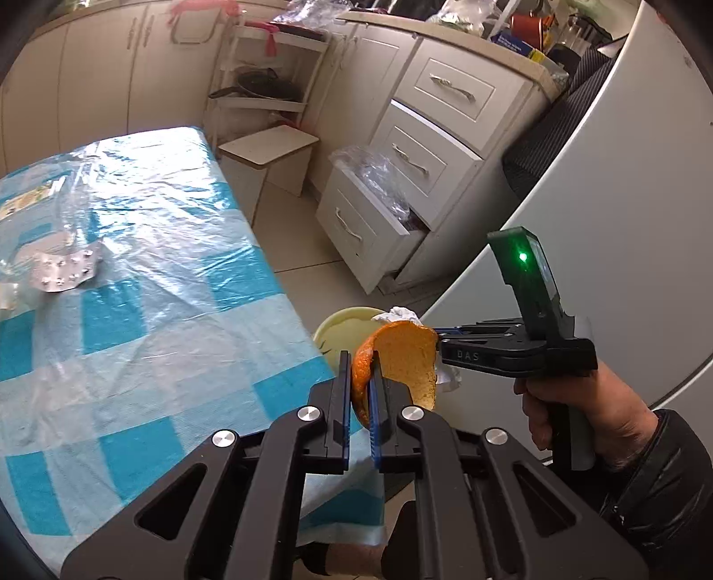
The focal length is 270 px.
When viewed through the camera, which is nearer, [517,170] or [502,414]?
[502,414]

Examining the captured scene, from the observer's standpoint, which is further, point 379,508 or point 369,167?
point 369,167

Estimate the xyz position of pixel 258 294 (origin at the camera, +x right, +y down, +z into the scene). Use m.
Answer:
(-0.071, 0.003, 0.196)

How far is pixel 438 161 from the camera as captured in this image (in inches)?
22.60

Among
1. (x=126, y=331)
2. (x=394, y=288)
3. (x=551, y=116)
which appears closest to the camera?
(x=126, y=331)

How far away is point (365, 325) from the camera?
0.490 m

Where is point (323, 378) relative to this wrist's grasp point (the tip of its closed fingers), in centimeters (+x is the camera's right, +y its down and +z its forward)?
(-2.0, 2.3, 4.2)

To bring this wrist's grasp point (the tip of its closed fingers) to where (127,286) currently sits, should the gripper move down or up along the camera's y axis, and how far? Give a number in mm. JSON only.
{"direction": "up", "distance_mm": 38}

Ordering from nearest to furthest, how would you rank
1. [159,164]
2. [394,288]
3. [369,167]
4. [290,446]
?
[290,446], [159,164], [369,167], [394,288]

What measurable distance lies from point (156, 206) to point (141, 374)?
0.172 m

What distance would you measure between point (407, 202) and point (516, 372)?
59.7cm

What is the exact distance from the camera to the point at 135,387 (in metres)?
0.118

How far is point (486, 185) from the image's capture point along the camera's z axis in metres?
0.568

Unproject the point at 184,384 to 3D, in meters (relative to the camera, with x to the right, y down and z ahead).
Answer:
(-0.102, 0.056, 0.135)

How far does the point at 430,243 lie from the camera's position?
2.255 feet

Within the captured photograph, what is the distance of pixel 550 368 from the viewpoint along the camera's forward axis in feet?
0.455

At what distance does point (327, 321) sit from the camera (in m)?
0.427

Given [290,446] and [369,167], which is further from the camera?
[369,167]

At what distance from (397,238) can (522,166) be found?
1.090 feet

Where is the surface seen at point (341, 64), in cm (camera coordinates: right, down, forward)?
(-4.7, -78.8, 72.2)

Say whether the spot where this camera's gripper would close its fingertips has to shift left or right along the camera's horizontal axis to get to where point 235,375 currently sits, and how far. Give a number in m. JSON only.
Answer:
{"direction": "left", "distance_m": 0.073}

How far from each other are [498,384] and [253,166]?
2.486 feet

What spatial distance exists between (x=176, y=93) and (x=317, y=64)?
0.596 m

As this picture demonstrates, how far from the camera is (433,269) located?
2.771 ft

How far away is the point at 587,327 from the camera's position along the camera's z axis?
13.6cm

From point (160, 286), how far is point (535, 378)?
0.906 ft

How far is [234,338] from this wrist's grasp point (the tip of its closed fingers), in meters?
0.087
